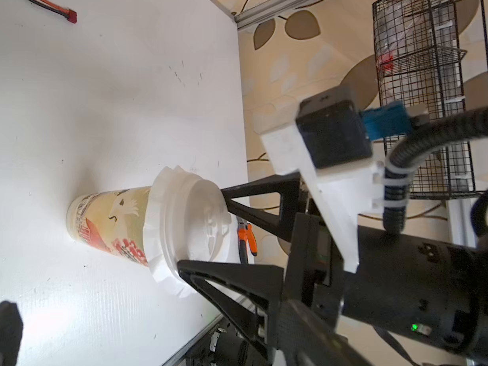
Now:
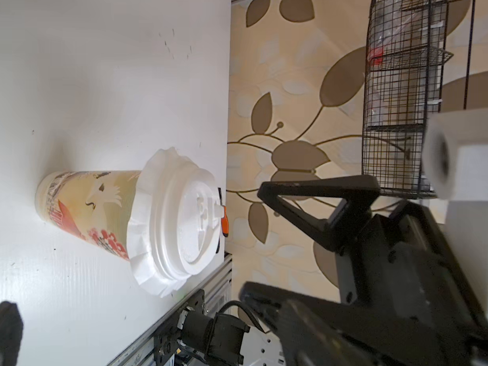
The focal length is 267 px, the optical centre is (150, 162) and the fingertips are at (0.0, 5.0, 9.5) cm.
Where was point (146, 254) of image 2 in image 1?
[161, 255]
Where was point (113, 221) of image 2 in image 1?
[132, 230]
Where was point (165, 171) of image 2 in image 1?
[172, 183]
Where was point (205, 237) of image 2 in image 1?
[215, 243]
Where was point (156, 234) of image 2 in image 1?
[167, 236]
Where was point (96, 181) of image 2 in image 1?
[117, 197]
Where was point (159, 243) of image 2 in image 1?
[170, 244]
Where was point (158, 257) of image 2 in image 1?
[171, 258]
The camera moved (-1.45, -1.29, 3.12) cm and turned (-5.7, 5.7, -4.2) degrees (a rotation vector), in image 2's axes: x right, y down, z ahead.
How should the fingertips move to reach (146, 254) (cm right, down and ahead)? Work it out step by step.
Same point in image 1: (161, 255)
Lens distortion: small
With the camera's turn undone = (161, 255) rotated by (5.7, -5.7, 4.2) degrees = (129, 226)
Disparity in y = 226 - 254 = -28 px
Pixels from centre = 226 - 162 = 64 px
Depth = (focal length · move down - pixels from centre · move ahead) / disparity = (267 · (-1.29) - 64 · 3.12) / (-28) = (-344.43 - 199.68) / (-28) = -544.11 / (-28) = 19.4 cm
Right of the camera ≈ -0.3 cm
Down from the camera ≈ 6.2 cm
From the fingertips = (right, down, depth) - fingertips = (-0.3, 6.2, 19.4) - (0.0, 5.0, 9.5) = (-0.3, 1.2, 9.9) cm
Between the fingers? no
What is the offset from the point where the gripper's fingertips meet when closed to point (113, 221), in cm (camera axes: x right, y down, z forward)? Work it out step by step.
Same point in image 1: (132, 230)
Lens distortion: small, but non-square pixels can throw off triangulation
Estimated depth ≈ 21.1 cm
Right of the camera ≈ -2.9 cm
Down from the camera ≈ 4.4 cm
From the fingertips = (right, down, depth) - fingertips = (-2.9, 4.4, 21.1) - (0.0, 5.0, 9.5) = (-2.9, -0.6, 11.6) cm
Between the fingers? no
